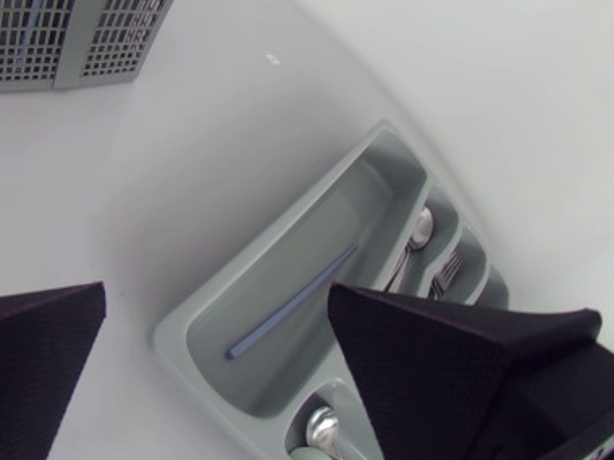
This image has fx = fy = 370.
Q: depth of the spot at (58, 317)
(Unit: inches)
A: ~2.6 in
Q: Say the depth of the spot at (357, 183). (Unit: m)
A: ~0.408 m
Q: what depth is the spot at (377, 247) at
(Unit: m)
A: ~0.329 m
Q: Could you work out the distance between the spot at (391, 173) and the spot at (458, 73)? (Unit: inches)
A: ~12.6 in
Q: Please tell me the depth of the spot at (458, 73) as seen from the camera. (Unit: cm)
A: ~59.1 cm
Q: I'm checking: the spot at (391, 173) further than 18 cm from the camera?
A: yes
